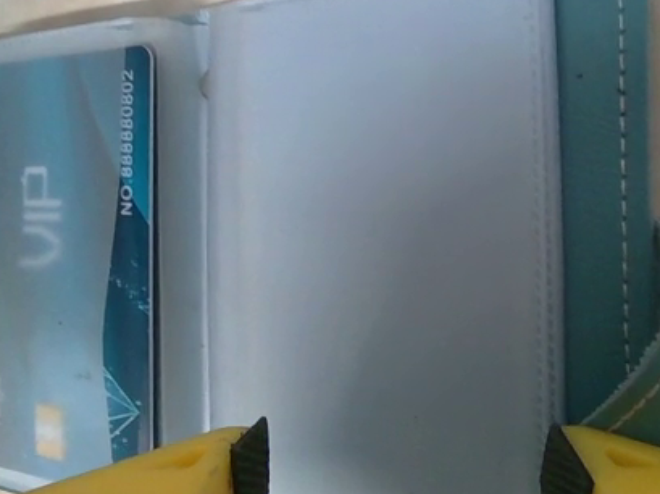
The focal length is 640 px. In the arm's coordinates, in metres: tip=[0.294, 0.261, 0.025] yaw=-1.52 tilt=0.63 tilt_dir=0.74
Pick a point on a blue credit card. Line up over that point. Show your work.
Blue credit card: at (55, 129)
Where the gripper would land: (421, 446)
Error right in the picture ≈ -0.074 m
Error up in the picture ≈ 0.054 m
Picture right, in the arm's axes = (cos(yaw), sin(yaw)) = (cos(-1.52), sin(-1.52)) = (0.051, -0.999)
Picture up, in the arm's axes = (-sin(yaw), cos(yaw)) = (0.999, 0.051)
Move = error right × picture right + error up × picture up = -0.074 × (0.051, -0.999) + 0.054 × (0.999, 0.051) = (0.050, 0.077) m
Target = tip + move = (0.294, 0.261) + (0.050, 0.077) = (0.344, 0.338) m
Length of the move = √(0.050² + 0.077²) = 0.092 m
Lined up before moving (within 0.02 m)? 0.092 ≥ 0.02, so no
